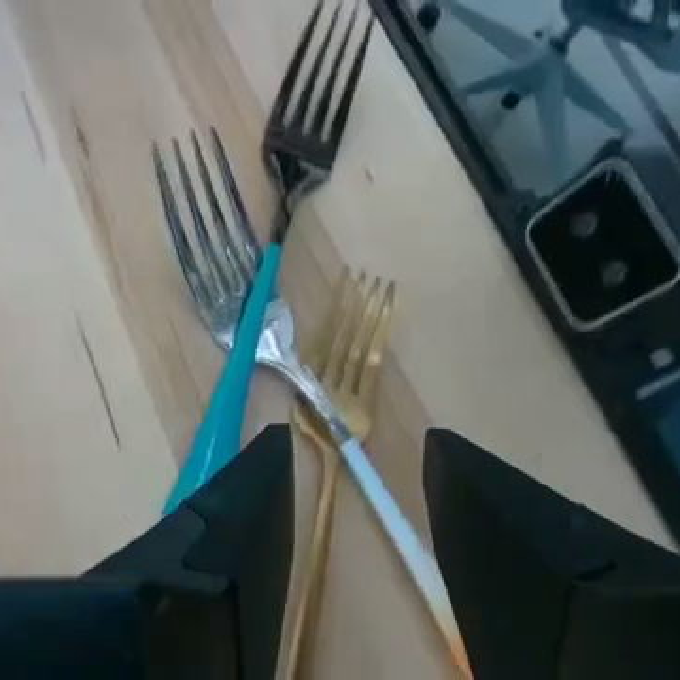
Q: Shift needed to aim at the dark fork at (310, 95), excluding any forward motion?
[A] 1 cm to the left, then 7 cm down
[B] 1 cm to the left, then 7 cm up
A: [B]
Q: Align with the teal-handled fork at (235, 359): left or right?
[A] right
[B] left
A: [B]
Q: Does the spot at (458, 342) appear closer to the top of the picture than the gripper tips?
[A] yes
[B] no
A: [A]
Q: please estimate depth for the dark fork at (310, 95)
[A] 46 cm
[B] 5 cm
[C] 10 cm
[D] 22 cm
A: [D]
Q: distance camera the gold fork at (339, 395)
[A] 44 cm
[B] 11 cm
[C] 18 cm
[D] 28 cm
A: [C]
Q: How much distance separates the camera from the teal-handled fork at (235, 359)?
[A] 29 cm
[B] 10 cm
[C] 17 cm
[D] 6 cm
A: [C]
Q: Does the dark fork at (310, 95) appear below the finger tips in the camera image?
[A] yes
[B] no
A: [B]
